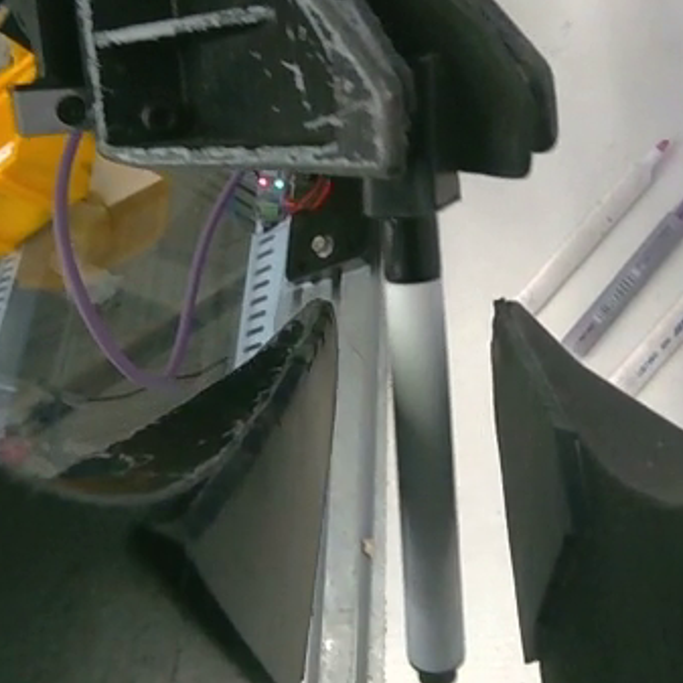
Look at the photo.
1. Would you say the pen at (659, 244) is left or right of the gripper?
Right.
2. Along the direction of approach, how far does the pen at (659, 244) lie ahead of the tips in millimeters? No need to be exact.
132 millimeters.
